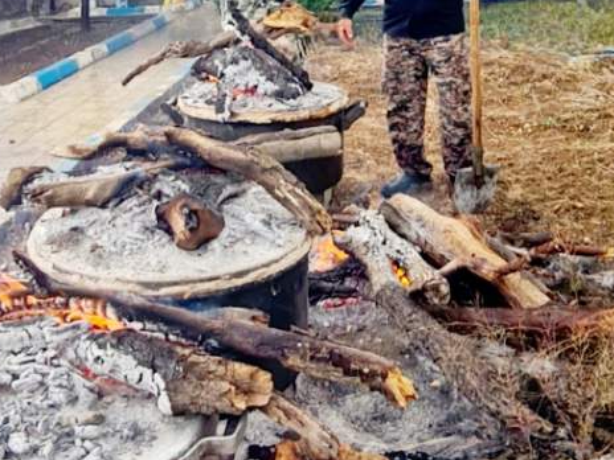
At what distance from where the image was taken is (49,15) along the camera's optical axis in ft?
67.7

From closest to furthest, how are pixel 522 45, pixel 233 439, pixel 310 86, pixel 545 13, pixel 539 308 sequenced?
1. pixel 233 439
2. pixel 539 308
3. pixel 310 86
4. pixel 522 45
5. pixel 545 13

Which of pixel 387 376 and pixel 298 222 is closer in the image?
pixel 387 376

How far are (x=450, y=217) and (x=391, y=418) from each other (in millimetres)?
1776

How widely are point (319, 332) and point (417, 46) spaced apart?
10.0 ft

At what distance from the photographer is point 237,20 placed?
641cm

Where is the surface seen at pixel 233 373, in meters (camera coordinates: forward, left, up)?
(2.87, 0.24, -0.47)

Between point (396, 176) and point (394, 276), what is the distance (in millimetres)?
3272

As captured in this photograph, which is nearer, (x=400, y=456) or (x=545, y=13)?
(x=400, y=456)

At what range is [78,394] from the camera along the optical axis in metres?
2.80

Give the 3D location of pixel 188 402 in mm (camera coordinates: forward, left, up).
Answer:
(2778, 378, -549)

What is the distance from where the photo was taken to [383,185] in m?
7.39

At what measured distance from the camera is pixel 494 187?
6.67 m

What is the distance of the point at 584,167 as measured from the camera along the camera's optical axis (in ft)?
25.5

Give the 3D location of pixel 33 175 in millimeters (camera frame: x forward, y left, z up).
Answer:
(4085, 1306, 262)

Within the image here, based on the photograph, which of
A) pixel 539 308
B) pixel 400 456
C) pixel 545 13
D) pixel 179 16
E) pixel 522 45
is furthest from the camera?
pixel 179 16

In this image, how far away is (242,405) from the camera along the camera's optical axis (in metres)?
2.81

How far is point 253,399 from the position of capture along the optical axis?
113 inches

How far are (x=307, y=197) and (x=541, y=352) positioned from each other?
1511 mm

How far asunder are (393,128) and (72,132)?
4339 mm

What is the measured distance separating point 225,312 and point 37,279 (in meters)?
0.80

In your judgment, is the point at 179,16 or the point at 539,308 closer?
the point at 539,308

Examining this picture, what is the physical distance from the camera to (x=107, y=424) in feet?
8.91
